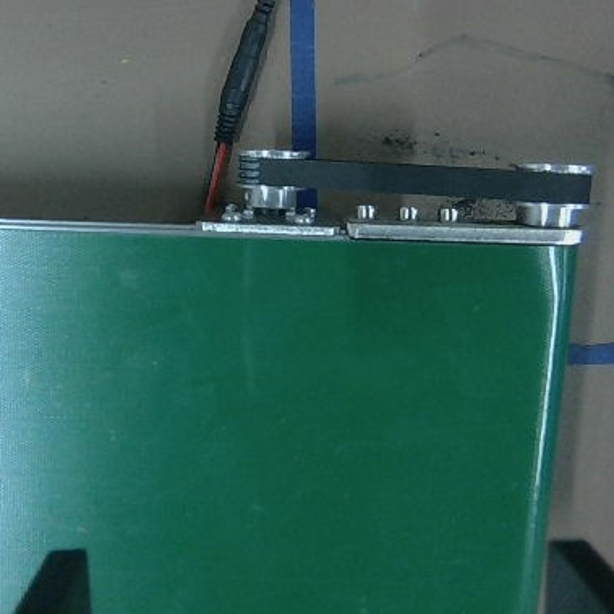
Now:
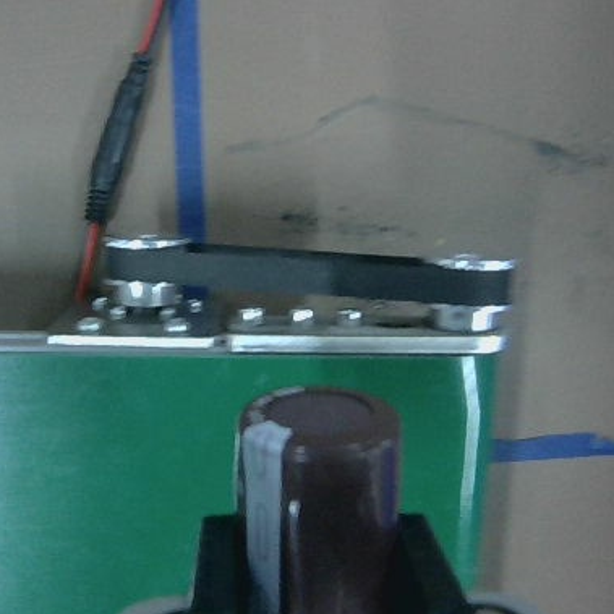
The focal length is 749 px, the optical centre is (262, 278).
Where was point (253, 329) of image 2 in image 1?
[368, 221]
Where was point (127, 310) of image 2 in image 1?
[255, 211]
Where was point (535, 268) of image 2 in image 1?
[609, 190]
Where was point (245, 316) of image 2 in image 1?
[360, 213]
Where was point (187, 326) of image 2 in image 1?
[310, 220]
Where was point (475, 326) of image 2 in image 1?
[559, 222]
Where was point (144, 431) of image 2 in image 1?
[273, 303]
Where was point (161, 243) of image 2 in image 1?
[286, 154]
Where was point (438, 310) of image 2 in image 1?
[526, 208]
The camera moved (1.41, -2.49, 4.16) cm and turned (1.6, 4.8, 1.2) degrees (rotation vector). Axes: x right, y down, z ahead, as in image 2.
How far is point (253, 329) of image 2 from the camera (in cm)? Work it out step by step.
Same point in image 1: (368, 221)
Lens distortion: small
Without the rotation = (368, 221) rotated by (-1.6, -4.8, -1.2) degrees = (303, 241)
Shift in y = 241 - 329 = -88 px
Pixels from centre = 241 - 278 = -37 px
Depth = (focal length * move down - pixels from centre * move ahead) / shift = (749 * (-2.49) - (-37) * 4.16) / (-88) = (-1865.01 - (-153.92)) / (-88) = -1711.09 / (-88) = 19.4 cm
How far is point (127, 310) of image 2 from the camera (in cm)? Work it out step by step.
Same point in image 1: (255, 211)
Lens distortion: small
Without the rotation = (255, 211) rotated by (-1.6, -4.8, -1.2) degrees = (191, 233)
Shift in y = 233 - 310 = -77 px
Pixels from centre = 233 - 278 = -45 px
Depth = (focal length * move down - pixels from centre * move ahead) / shift = (749 * (-2.49) - (-45) * 4.16) / (-77) = (-1865.01 - (-187.2)) / (-77) = -1677.81 / (-77) = 21.8 cm
